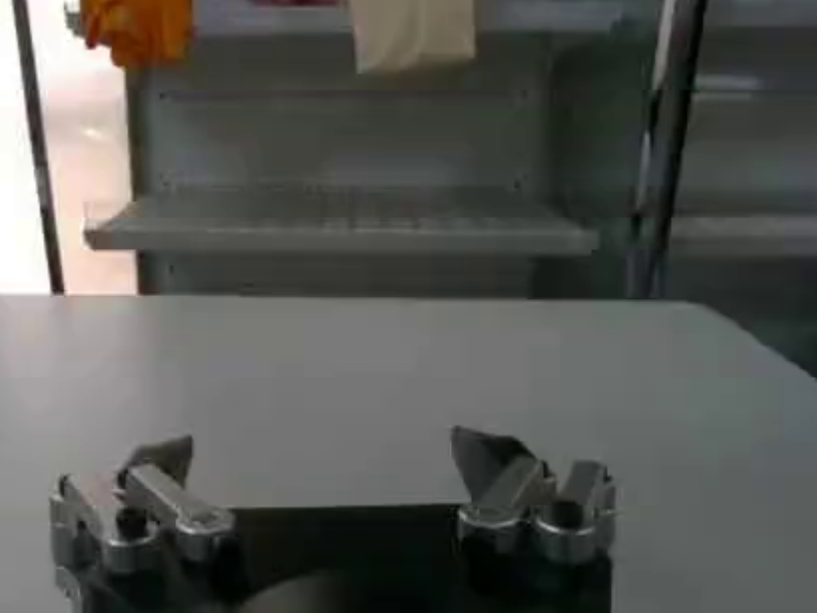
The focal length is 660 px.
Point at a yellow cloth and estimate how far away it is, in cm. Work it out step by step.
Pixel: (136, 0)
Endpoints: (82, 17), (190, 17)
Size in the image = 190 - 82 = 108 px
Actual size ≈ 18.0 cm
Depth = focal length × actual size / size in the image = 660 × 18.0 / 108 = 110.0 cm
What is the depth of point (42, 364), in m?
0.49
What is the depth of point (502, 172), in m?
1.46
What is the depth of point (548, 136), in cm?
142.0
